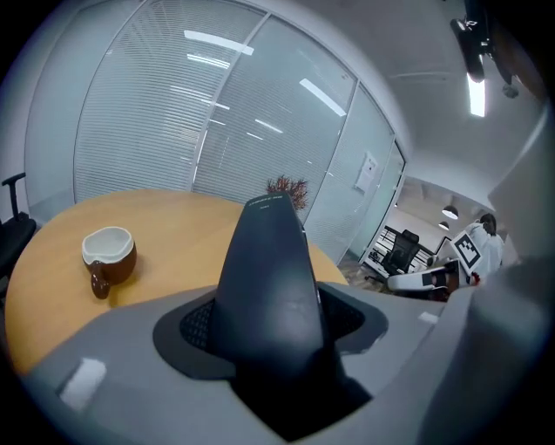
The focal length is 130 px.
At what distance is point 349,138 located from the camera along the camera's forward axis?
1158 mm

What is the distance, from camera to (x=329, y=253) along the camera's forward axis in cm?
187.5

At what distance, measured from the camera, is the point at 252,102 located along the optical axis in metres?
0.704

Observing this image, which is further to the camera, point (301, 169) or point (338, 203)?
point (338, 203)

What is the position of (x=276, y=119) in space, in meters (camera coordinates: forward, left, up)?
(0.825, 0.004, 0.758)

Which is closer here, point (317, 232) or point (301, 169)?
point (301, 169)

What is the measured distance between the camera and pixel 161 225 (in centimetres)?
32.1

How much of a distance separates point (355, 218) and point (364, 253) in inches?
50.54

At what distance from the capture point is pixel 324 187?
4.185 feet

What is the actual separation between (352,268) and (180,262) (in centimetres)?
279.4

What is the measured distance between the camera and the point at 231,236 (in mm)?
432

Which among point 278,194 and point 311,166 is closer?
point 278,194

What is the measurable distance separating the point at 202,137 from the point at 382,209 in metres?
2.932

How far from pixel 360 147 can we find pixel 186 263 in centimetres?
182.9

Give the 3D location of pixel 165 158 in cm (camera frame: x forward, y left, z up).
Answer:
(63.1, 71.4, 40.8)

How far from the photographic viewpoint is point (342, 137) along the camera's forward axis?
1118 mm

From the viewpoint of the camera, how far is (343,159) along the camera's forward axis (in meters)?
1.236

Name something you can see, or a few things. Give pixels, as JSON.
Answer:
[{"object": "telephone", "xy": [269, 279]}]
